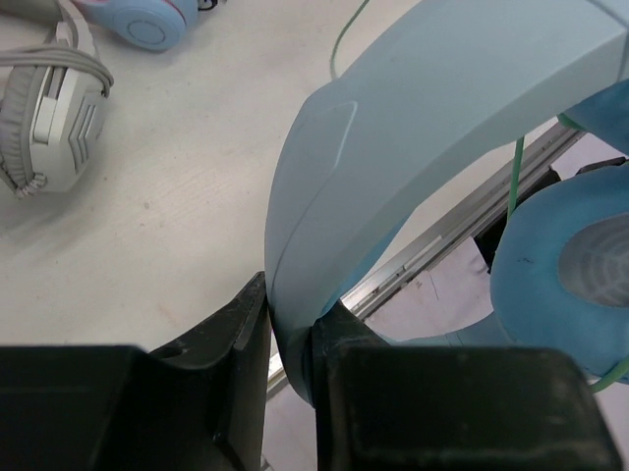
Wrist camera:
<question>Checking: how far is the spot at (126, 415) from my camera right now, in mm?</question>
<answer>~31mm.</answer>
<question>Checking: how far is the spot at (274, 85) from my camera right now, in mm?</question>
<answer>~445mm.</answer>
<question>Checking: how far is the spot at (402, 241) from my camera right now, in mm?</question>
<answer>~492mm.</answer>
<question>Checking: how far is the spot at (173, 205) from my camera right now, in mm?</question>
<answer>~393mm.</answer>
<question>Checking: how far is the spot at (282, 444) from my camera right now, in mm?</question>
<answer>~409mm.</answer>
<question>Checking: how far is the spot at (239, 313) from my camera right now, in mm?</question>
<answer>~101mm.</answer>
